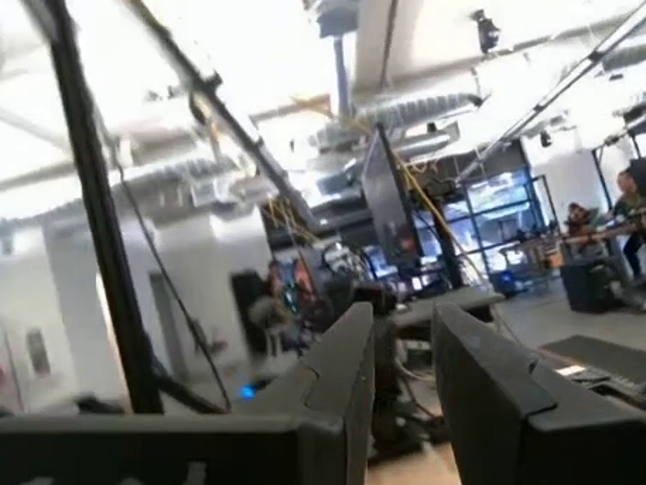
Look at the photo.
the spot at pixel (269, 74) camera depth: 391 centimetres
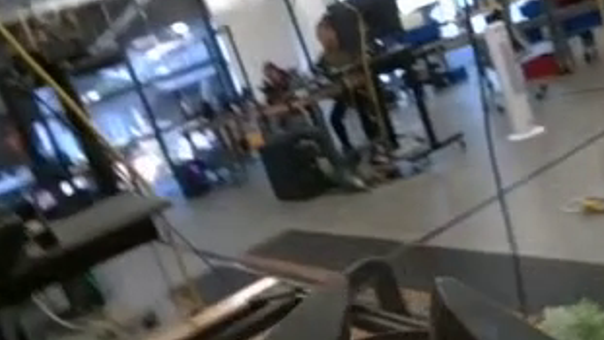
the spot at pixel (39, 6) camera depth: 503 centimetres
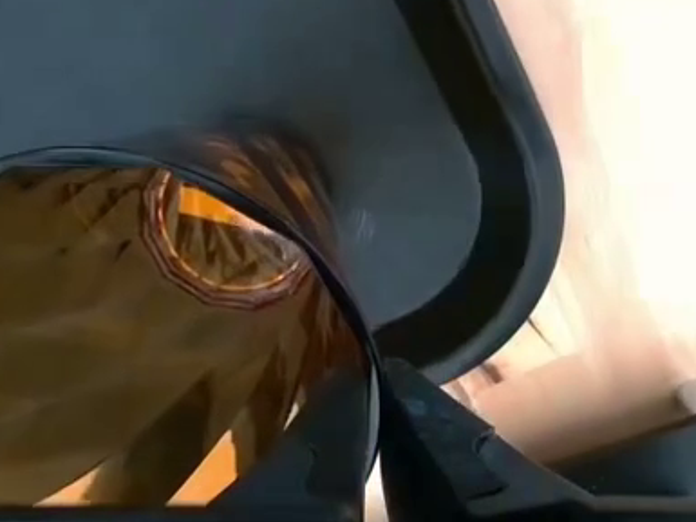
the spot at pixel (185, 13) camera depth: 18 centimetres
